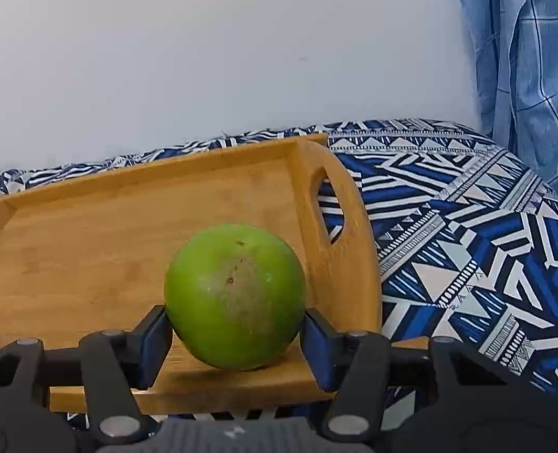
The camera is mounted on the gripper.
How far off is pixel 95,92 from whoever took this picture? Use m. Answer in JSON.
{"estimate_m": 0.482}
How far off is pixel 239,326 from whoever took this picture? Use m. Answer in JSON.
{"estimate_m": 0.117}
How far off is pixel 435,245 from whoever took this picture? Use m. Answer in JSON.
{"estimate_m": 0.250}
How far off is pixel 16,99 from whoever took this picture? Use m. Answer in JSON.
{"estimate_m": 0.472}
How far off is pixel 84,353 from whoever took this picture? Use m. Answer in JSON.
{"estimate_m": 0.080}
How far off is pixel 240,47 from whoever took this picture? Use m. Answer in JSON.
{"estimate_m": 0.466}
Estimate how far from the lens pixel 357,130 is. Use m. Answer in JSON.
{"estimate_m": 0.452}
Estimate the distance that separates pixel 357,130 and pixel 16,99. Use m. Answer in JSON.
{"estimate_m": 0.493}
